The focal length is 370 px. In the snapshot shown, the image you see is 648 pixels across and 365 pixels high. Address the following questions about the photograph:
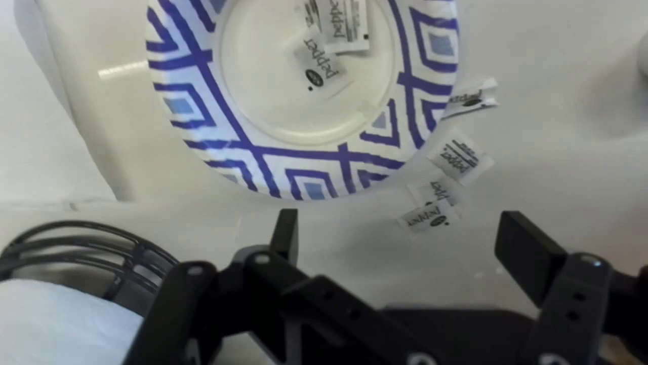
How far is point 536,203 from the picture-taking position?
0.857 feet

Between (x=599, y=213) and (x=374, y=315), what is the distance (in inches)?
10.16

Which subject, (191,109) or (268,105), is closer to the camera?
(191,109)

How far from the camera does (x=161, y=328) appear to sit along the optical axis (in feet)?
0.280

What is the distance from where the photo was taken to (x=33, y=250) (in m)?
0.272

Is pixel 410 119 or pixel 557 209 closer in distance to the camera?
pixel 410 119

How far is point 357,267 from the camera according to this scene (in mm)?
292

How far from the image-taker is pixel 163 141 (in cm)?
23.9

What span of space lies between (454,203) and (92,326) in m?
0.251

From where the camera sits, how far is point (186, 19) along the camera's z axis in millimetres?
178

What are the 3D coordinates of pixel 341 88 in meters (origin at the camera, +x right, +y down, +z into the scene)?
(0.009, -0.056, 0.217)

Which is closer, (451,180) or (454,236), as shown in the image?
(451,180)

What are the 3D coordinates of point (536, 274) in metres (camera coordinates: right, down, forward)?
(0.073, 0.031, 0.130)

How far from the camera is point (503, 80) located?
0.714ft

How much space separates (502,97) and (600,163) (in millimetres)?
87

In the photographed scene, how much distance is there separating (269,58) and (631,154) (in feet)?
0.780

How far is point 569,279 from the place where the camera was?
0.324ft
